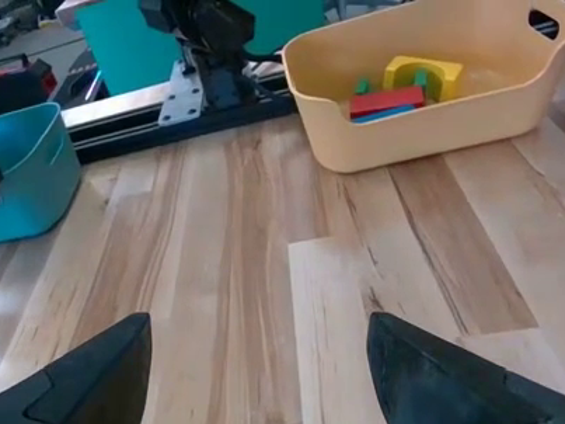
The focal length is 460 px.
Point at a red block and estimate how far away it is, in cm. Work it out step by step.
Position in the image: (375, 103)
Endpoints: (351, 108), (422, 95)
Size in pixels = √((422 − 351)² + (108 − 95)²) = 72 px
Actual size ≈ 6.0 cm
Depth = focal length × actual size / size in pixels = 460 × 6.0 / 72 = 38.3 cm
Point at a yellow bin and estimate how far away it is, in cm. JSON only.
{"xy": [477, 34], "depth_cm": 40.8}
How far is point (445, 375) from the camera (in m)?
0.076
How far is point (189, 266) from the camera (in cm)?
36.1
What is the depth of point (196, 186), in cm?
44.1
